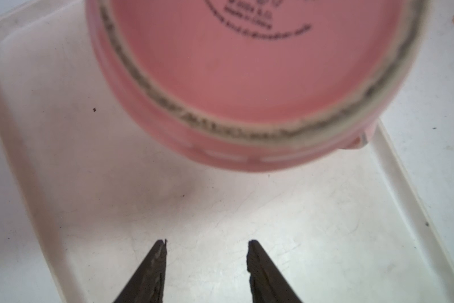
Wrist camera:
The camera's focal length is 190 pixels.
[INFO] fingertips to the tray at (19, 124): 18.1 cm
